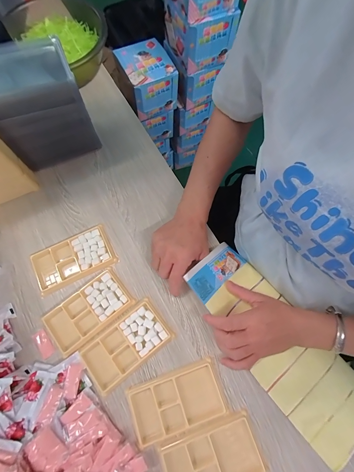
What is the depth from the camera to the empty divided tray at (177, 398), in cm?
35.3
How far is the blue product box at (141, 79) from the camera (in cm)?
76.8
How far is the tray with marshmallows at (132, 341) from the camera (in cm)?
37.7
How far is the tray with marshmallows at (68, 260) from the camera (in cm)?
42.0
